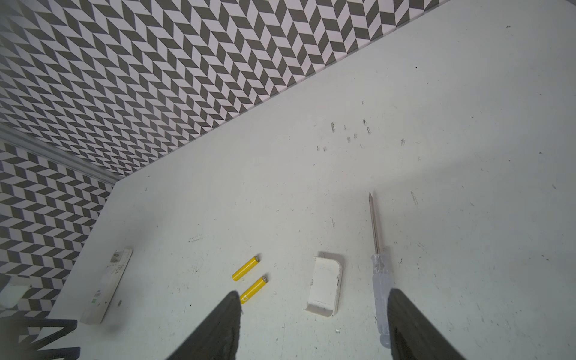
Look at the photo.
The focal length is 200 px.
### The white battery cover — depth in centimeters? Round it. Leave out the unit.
23

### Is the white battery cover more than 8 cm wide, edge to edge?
No

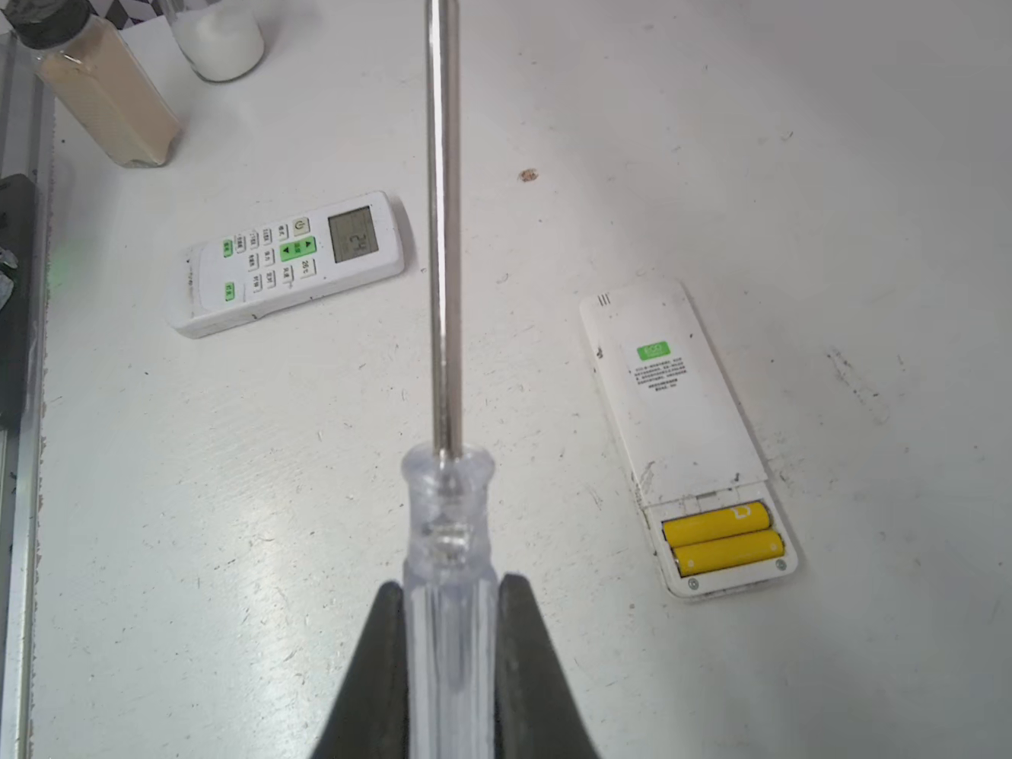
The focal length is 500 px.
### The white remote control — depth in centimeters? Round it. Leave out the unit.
24

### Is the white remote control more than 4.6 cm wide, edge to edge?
Yes

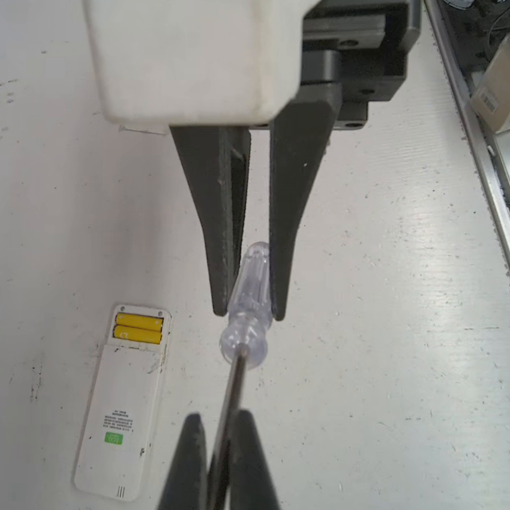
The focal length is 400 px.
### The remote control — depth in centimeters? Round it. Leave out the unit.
34

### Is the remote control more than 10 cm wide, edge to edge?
No

